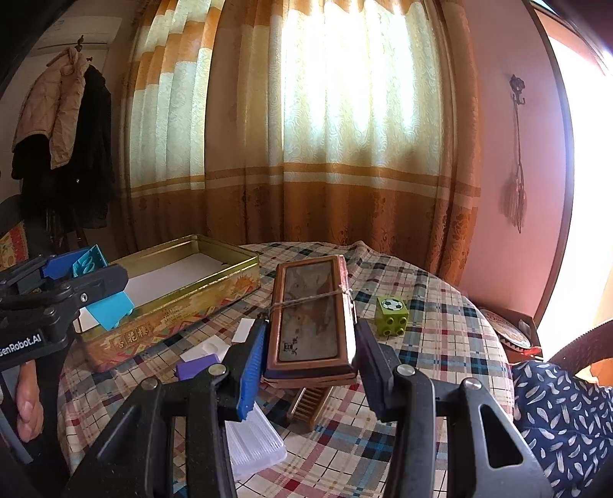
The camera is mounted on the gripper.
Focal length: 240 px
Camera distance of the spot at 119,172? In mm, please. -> Around 1113 mm.
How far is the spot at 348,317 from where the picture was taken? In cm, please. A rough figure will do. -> Around 11 cm.
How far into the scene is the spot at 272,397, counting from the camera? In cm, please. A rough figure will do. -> Around 18 cm.
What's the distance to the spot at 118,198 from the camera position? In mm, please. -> Around 1199 mm.
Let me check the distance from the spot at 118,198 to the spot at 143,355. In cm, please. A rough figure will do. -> Around 162 cm.
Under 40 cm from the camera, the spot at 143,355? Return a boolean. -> True
